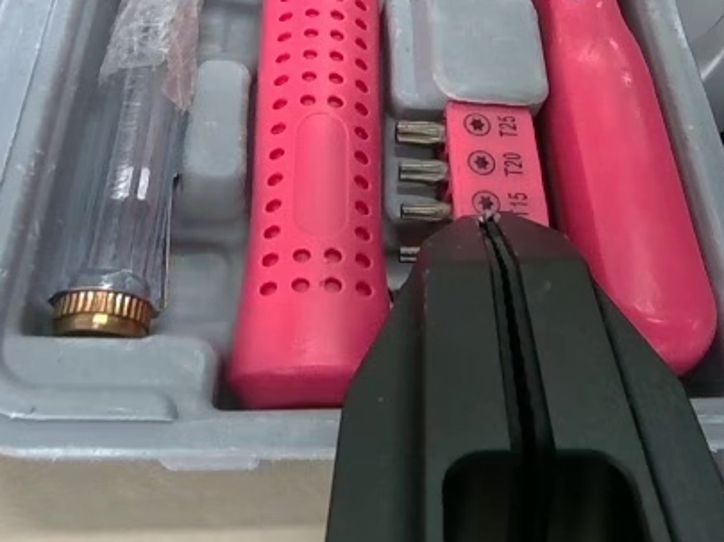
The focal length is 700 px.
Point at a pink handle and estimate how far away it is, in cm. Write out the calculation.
Location: (615, 179)
Opposite edges: (550, 179), (668, 146)
Apparent size = sqrt((668 - 550)^2 + (179 - 146)^2) = 123 px
Physical size: about 2.1 cm
Distance from the camera = focal length * physical size / apparent size = 700 * 2.1 / 123 = 12.0 cm
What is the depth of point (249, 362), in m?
0.093
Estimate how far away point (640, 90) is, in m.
0.126
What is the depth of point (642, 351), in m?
0.065
